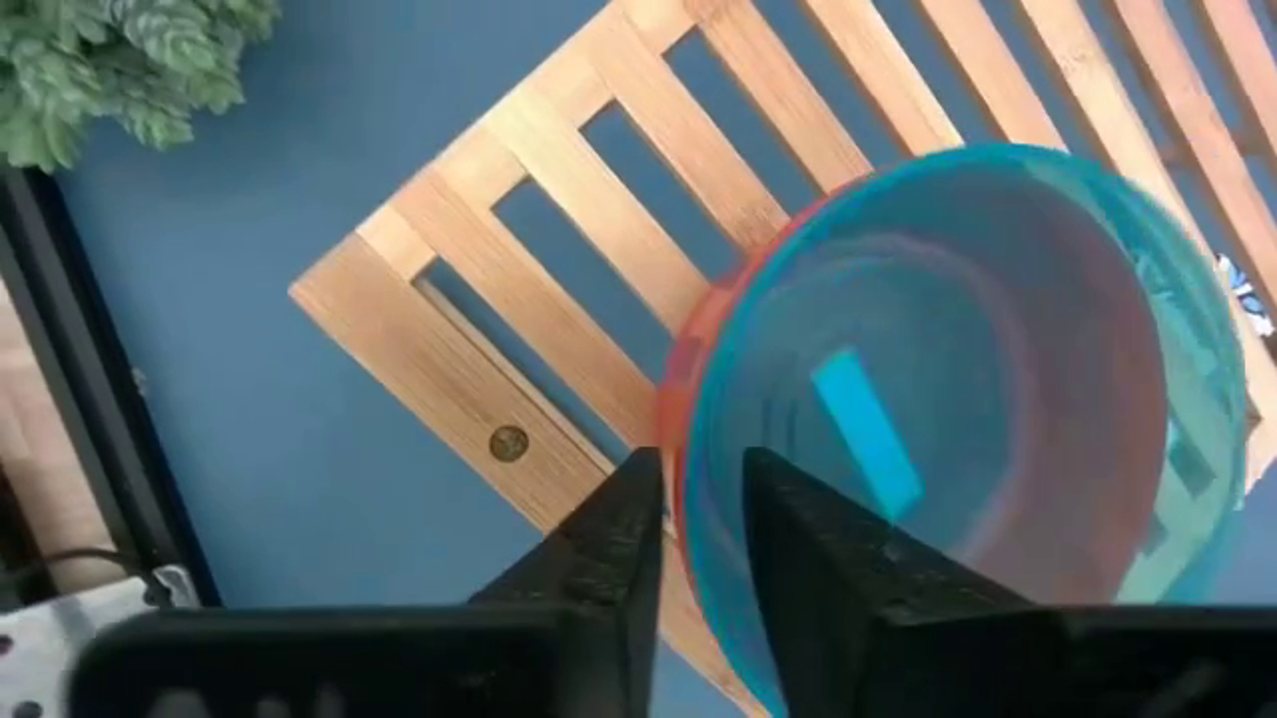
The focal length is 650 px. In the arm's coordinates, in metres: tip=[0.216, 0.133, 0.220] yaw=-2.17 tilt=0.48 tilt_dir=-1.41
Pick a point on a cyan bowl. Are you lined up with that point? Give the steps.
Cyan bowl: at (958, 359)
Spot straight below the gripper: (615, 440)
Offset right in the picture ≈ 0.080 m
Offset up in the picture ≈ 0.018 m
Picture right, in the arm's axes = (cos(yaw), sin(yaw)) = (cos(-2.17), sin(-2.17)) = (-0.564, -0.826)
Picture up, in the arm's axes = (-sin(yaw), cos(yaw)) = (0.826, -0.564)
Move = offset right × picture right + offset up × picture up = 0.080 × (-0.564, -0.826) + 0.018 × (0.826, -0.564) = (-0.030, -0.076) m
Target = tip + move = (0.216, 0.133) + (-0.030, -0.076) = (0.186, 0.057) m
Distance to move = √((-0.030)² + (-0.076)²) = 0.082 m
Lined up (within 0.02 m)? 0.082 ≥ 0.02, so no
